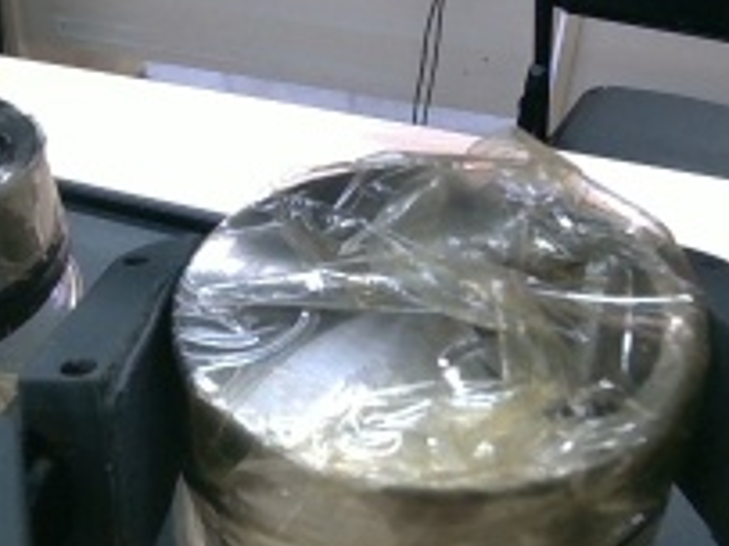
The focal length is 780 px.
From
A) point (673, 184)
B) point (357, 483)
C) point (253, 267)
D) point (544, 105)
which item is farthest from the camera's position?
point (544, 105)

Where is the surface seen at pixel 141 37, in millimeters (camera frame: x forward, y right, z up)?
(1635, -471, 498)

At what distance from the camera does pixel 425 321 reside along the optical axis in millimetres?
84

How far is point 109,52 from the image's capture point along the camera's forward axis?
1.680m

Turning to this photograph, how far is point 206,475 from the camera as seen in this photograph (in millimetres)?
81

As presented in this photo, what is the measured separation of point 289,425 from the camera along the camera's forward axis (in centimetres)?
7.4

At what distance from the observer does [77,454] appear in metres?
0.072

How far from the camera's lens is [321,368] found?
8.0 cm

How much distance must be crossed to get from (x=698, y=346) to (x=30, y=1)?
187.6cm

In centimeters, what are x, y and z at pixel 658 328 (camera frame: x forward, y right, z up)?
(8.3, 3.1, -0.6)

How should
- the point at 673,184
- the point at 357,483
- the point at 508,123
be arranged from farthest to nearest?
the point at 508,123, the point at 673,184, the point at 357,483

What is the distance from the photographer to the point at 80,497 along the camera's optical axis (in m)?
0.073

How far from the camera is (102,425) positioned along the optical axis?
0.071 m

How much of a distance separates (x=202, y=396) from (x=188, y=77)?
1.669 m

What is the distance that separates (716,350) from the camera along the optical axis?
0.278 feet

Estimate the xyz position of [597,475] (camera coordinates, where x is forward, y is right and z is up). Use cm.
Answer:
(7.1, 2.1, -1.8)

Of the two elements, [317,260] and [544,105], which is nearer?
[317,260]

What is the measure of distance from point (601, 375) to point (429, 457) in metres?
0.021

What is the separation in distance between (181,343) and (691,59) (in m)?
1.384

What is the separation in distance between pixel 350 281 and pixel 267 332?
0.011 m

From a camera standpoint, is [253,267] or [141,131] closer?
[253,267]

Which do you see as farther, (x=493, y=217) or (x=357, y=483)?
(x=493, y=217)
